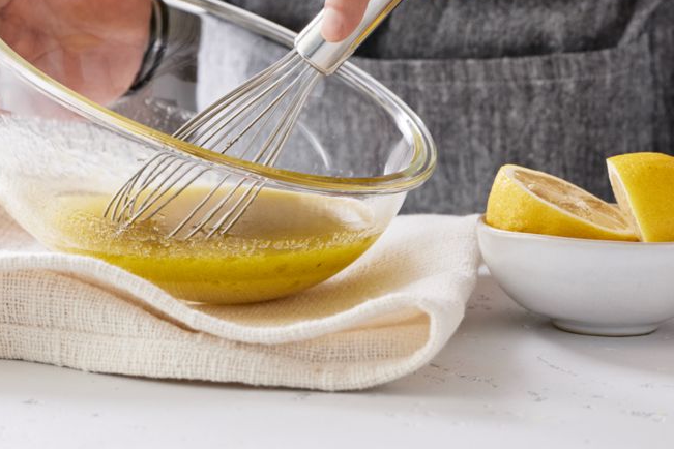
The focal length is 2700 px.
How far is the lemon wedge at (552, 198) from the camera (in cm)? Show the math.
Edge pixels: (487, 200), (640, 238)
Physical size ≈ 7.5 cm
Size in pixels = √((640 − 487)² + (238 − 200)²) = 158 px
Distance = focal length × physical size / size in pixels = 2700 × 7.5 / 158 = 128.2 cm
